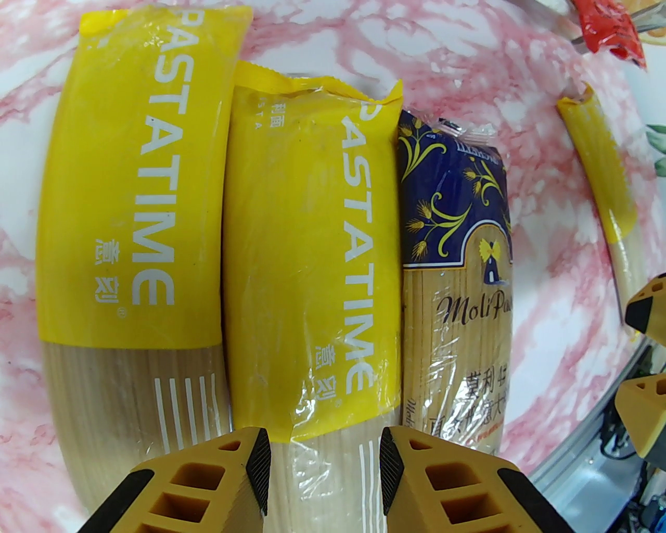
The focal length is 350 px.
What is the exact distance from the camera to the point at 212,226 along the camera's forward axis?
0.401ft

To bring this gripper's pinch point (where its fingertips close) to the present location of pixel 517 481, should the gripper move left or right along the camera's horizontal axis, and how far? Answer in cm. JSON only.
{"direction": "right", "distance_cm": 4.6}

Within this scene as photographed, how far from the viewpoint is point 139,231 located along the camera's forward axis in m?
0.108

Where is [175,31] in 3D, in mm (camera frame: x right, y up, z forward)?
(-61, 98, 109)

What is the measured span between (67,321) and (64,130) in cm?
7.3

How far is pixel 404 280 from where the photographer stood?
0.509 feet

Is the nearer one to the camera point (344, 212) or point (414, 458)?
point (414, 458)

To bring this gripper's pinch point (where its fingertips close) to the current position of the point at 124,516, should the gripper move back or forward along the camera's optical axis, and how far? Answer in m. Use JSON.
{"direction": "back", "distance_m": 0.048}

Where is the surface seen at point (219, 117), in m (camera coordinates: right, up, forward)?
(-0.039, 0.058, 0.122)

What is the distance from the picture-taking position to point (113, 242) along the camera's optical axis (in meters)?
0.104

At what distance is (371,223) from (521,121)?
17.7 cm

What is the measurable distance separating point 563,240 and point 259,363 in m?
0.246

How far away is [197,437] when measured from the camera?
4.59 inches

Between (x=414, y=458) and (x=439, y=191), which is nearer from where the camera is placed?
(x=414, y=458)

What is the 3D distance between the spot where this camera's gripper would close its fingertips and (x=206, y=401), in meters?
0.048

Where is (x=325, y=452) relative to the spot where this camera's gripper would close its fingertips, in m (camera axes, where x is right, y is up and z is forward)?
(0.006, -0.029, 0.038)

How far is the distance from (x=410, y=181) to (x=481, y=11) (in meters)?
0.217

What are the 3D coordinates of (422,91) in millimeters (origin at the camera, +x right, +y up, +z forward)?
(59, 105, 183)

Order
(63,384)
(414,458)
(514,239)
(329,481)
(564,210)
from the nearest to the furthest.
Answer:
(414,458)
(63,384)
(329,481)
(514,239)
(564,210)

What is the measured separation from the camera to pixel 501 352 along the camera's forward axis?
157mm

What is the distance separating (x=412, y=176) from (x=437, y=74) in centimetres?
9.7

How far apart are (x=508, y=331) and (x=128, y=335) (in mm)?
172

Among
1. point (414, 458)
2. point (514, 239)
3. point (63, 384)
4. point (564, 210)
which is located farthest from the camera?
point (564, 210)

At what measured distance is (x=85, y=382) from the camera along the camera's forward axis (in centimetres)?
10.1

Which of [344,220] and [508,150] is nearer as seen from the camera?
[344,220]

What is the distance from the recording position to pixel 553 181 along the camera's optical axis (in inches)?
8.94

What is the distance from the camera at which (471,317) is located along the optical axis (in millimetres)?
149
